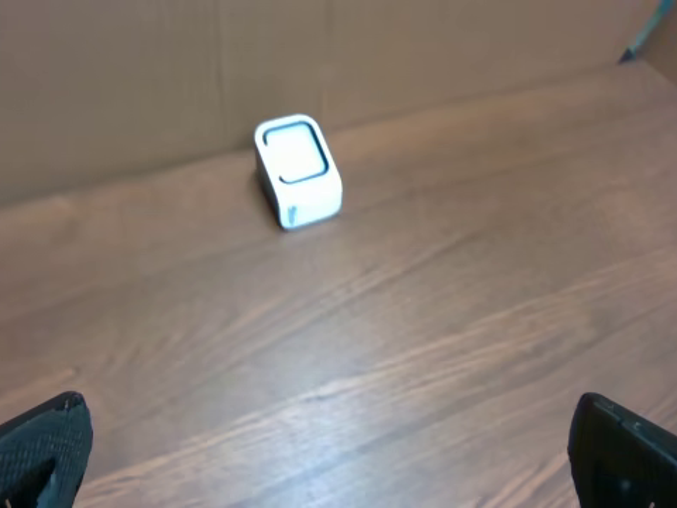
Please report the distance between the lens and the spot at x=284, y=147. That's 59.2 centimeters.
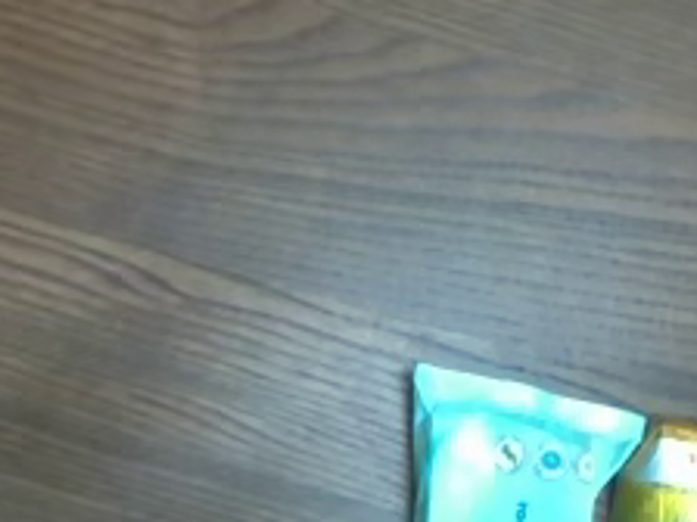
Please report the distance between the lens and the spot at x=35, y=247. That's 39.9 centimeters.
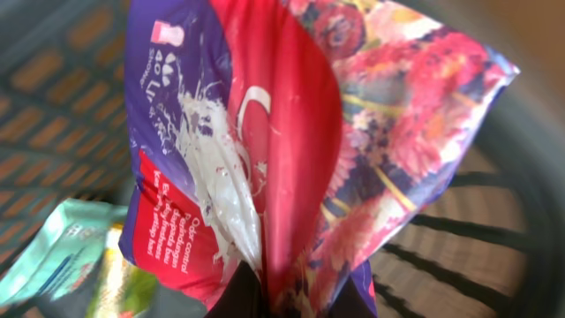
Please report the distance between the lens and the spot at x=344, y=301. That's 6.0 centimeters.
